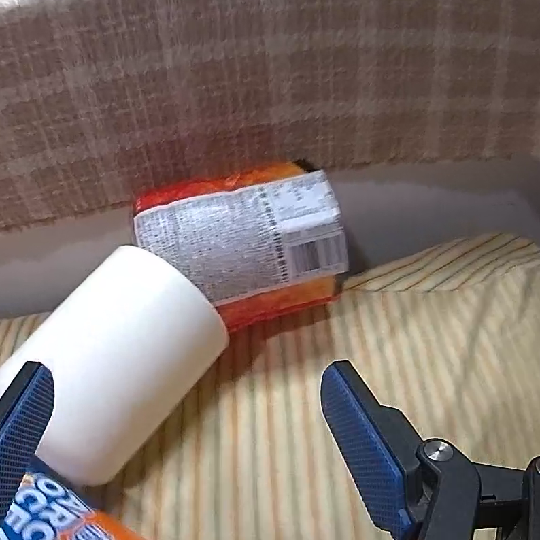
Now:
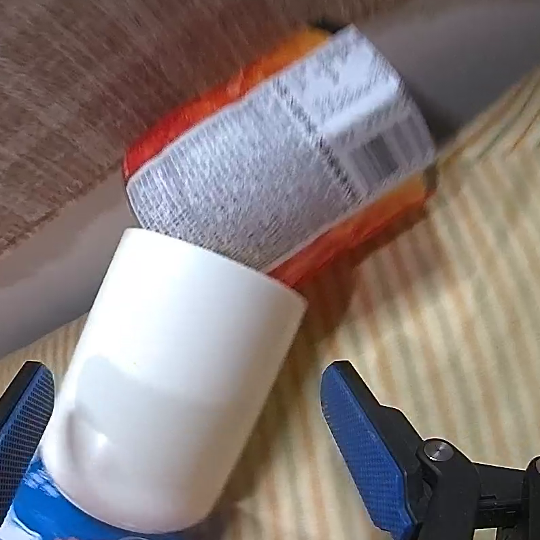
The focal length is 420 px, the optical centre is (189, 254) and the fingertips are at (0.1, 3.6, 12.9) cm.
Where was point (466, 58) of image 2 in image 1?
[395, 220]
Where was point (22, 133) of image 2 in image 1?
[70, 149]
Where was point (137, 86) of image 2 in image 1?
[163, 154]
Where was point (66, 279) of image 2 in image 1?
[29, 280]
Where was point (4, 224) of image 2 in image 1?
[10, 211]
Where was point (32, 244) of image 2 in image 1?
[19, 238]
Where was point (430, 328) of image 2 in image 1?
[311, 393]
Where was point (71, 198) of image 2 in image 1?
[72, 214]
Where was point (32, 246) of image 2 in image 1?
[17, 240]
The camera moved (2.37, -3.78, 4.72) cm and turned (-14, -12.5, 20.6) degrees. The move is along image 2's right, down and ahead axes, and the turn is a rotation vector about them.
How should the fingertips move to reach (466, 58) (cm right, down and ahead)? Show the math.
In image 1: (395, 220)
Lens distortion: too large to triangulate
Estimated depth ≈ 15.4 cm
Right of the camera ≈ 13.5 cm
Down from the camera ≈ -9.5 cm
Offset = (right, down, depth) - fingertips = (13.5, -9.5, 15.4) - (0.1, 3.6, 12.9) = (13.4, -13.1, 2.5) cm
Between the fingers? no
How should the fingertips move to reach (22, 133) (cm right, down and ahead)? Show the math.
In image 1: (70, 149)
Lens distortion: large, but it mostly cancels out here
Without the rotation = (70, 149) rotated by (14, 12.5, -20.6) degrees = (109, 77)
Disparity in x = 109 - 22 = 87 px
Pixels from centre = 109 - 189 = -80 px
Depth = (focal length * move right - pixels from centre * move ahead) / disparity = (420 * 2.37 - (-80) * 4.72) / 87 = (995.4 - (-377.6)) / 87 = 1373 / 87 = 15.8 cm
Right of the camera ≈ -6.8 cm
Down from the camera ≈ -5.0 cm
Offset = (right, down, depth) - fingertips = (-6.8, -5.0, 15.8) - (0.1, 3.6, 12.9) = (-6.9, -8.6, 2.9) cm
Between the fingers? no
